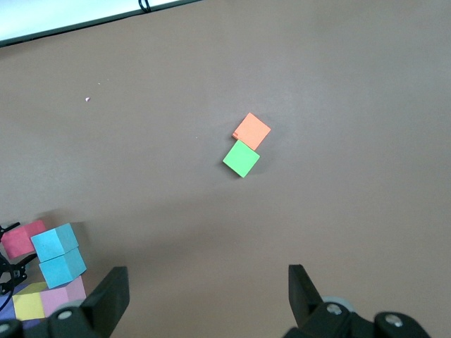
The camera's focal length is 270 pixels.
Figure out if the end effector must move up or down in its own image frame to point at the orange block.
Options: down | up
up
Which side of the fingers is the orange block on, and how far over?
Options: right: 0.069 m | left: 0.069 m
right: 0.069 m
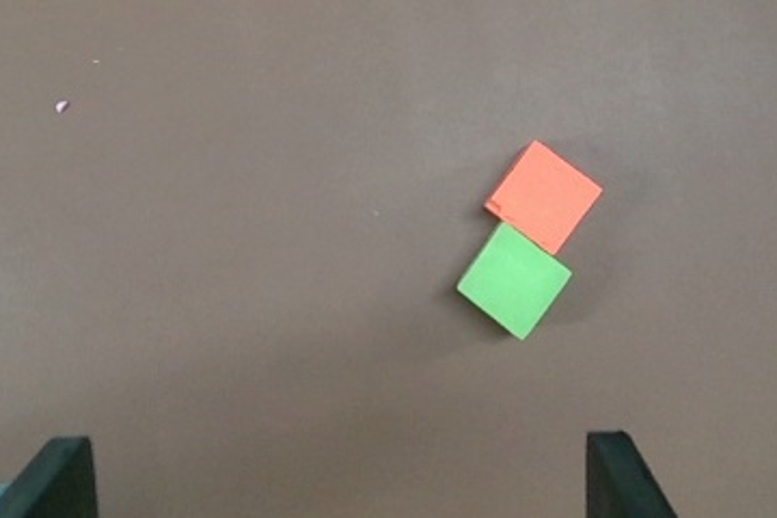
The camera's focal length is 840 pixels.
Which side of the fingers is the orange block on, and how far over?
Options: right: 0.118 m | left: 0.118 m
right: 0.118 m
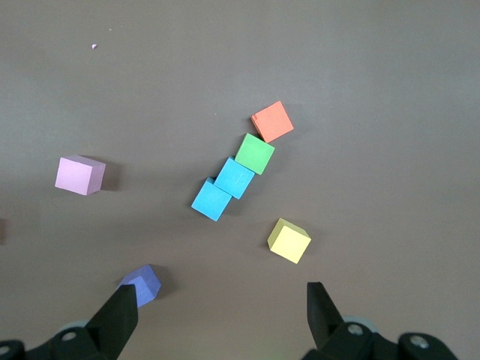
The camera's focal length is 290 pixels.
Which side of the fingers is the yellow block at (289, 240) on, and how far over?
Options: left: 0.109 m | right: 0.109 m
right: 0.109 m
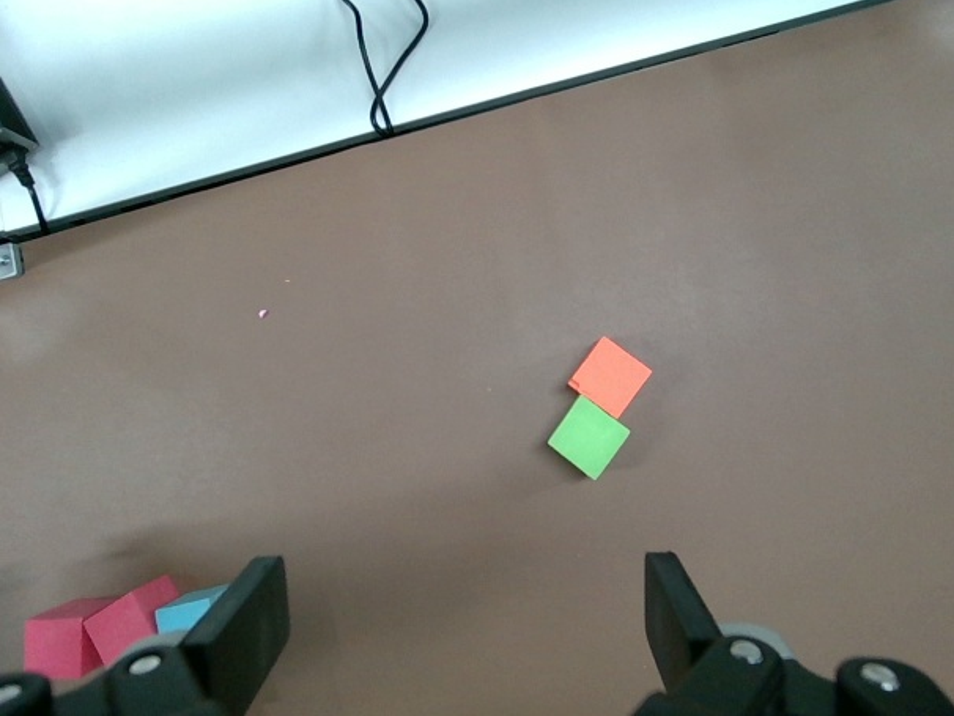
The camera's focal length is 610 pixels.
Which side of the fingers is the orange block at (610, 376) on, and how far over?
Options: left: 0.115 m | right: 0.115 m
right: 0.115 m
